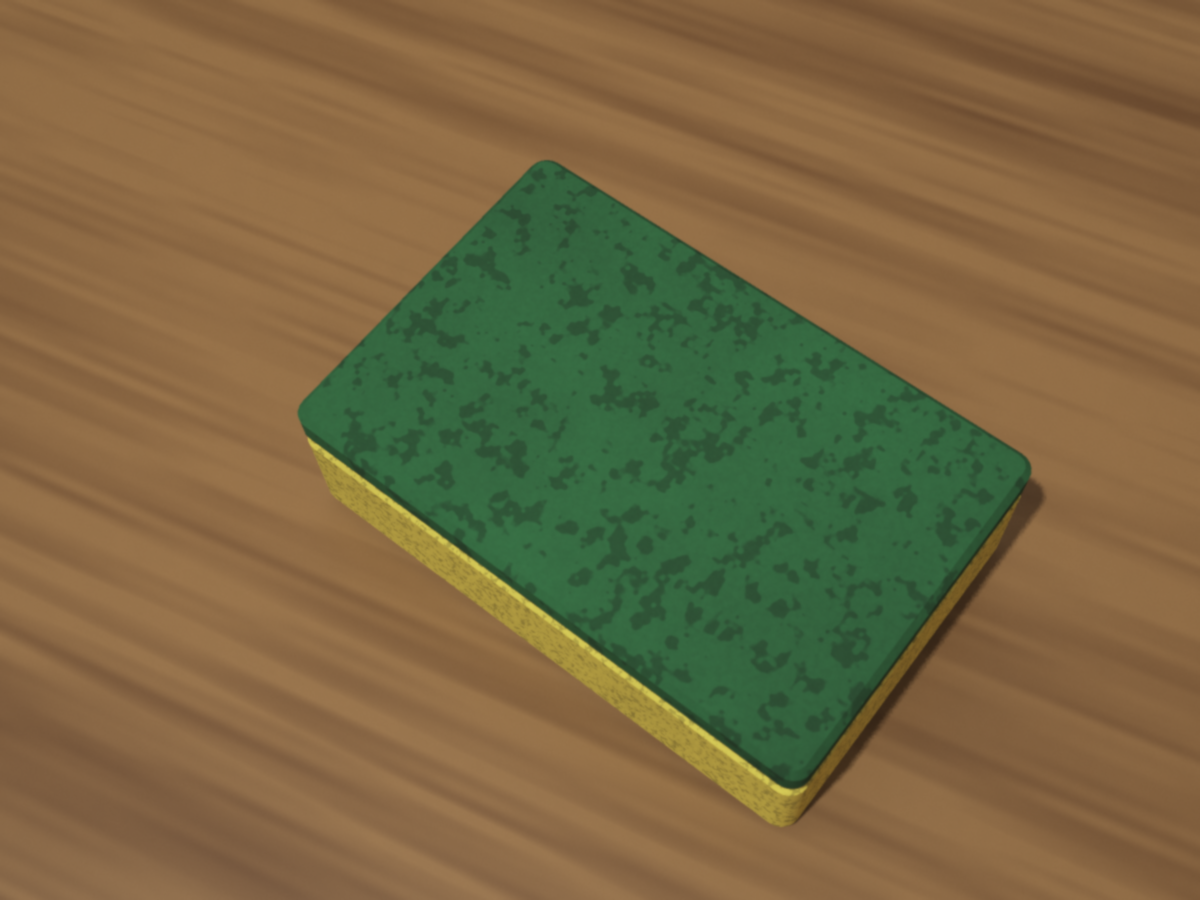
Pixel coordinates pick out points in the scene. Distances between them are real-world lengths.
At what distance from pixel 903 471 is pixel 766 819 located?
50 millimetres

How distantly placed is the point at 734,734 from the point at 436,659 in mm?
52

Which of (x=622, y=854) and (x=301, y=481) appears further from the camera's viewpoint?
(x=301, y=481)

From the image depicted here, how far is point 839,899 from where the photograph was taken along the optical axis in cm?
21.3

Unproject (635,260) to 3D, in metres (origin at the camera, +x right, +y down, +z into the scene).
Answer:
(0.005, -0.027, 0.229)

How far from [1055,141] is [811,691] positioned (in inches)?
4.66

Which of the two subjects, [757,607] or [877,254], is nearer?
[757,607]

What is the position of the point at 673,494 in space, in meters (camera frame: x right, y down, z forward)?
(0.010, 0.006, 0.212)

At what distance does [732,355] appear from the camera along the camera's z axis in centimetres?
22.1

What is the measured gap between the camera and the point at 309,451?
246mm

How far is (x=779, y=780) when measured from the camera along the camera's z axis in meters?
0.197

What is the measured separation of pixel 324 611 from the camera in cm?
23.4

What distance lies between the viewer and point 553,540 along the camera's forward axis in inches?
8.24

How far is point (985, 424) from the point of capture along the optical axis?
0.802 ft

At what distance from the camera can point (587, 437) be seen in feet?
0.709

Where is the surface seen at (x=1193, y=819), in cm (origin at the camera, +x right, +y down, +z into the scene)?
(8.0, 5.0, 21.6)

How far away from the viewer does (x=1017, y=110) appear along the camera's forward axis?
0.271 meters

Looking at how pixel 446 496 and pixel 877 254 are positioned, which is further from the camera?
pixel 877 254

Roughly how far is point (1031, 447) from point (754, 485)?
54mm

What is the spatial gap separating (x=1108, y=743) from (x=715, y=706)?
0.201 feet

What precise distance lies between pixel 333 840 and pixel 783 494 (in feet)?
0.255
